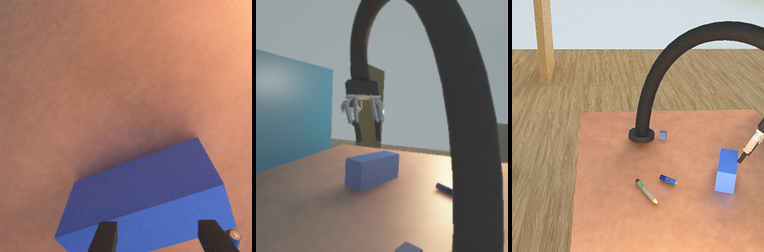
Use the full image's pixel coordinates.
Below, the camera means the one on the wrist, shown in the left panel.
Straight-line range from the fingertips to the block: 3.6 centimetres.
